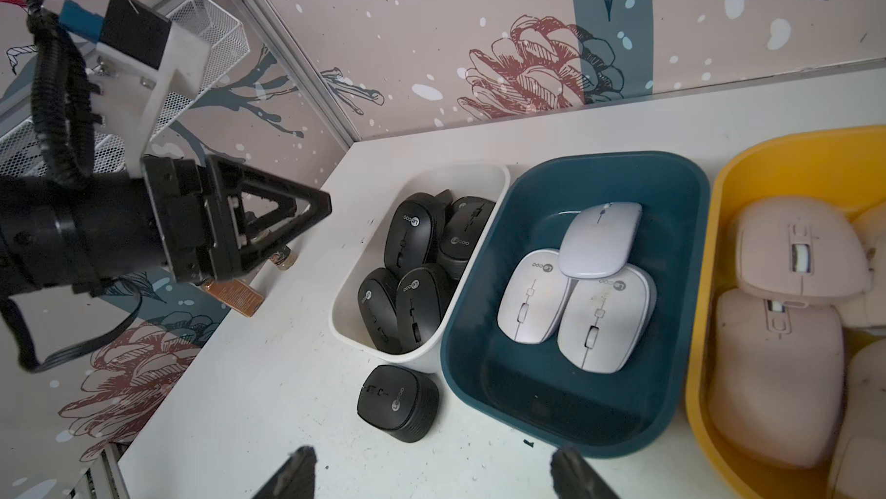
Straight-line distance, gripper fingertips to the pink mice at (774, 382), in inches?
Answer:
8.8 in
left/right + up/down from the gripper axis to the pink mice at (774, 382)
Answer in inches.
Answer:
right by 7.8 in, down by 2.0 in
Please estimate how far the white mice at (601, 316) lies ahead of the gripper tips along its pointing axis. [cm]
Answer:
16.2 cm
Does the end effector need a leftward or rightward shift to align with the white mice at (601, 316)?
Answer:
right
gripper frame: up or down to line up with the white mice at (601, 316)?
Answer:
down
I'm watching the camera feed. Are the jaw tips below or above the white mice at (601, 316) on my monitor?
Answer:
below
